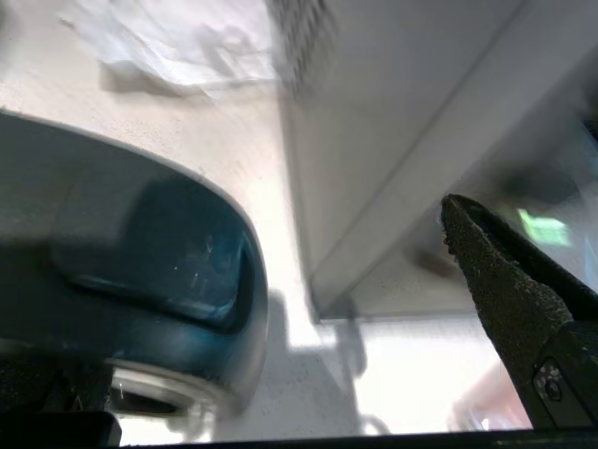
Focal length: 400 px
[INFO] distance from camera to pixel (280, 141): 326 millimetres
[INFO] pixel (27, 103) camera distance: 279 millimetres
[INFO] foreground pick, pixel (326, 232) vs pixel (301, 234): Pixel (326, 232)
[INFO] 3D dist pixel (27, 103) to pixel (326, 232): 240 millimetres
